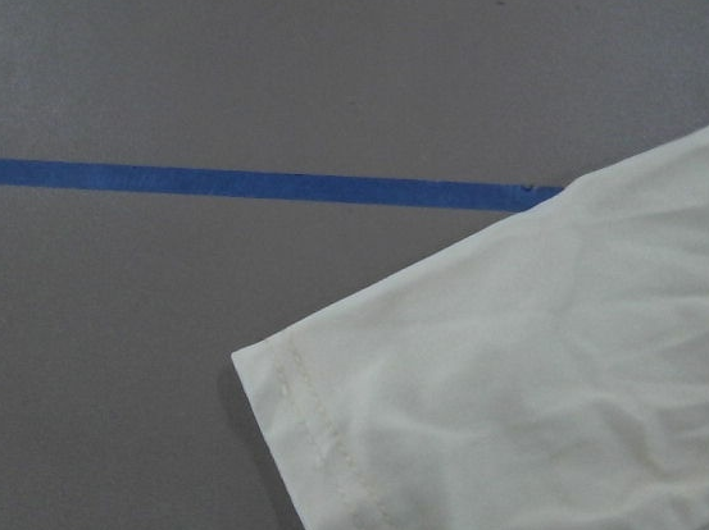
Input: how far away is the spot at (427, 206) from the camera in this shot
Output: 20.2 cm, roughly.
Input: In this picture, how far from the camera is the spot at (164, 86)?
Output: About 21.5 cm.
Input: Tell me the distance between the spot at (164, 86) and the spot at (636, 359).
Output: Roughly 18.3 cm.
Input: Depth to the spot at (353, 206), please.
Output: The depth is 20.1 cm.
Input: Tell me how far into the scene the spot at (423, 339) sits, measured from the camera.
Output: 18.4 cm from the camera.
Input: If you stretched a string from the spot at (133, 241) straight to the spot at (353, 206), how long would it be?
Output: ~7.4 cm
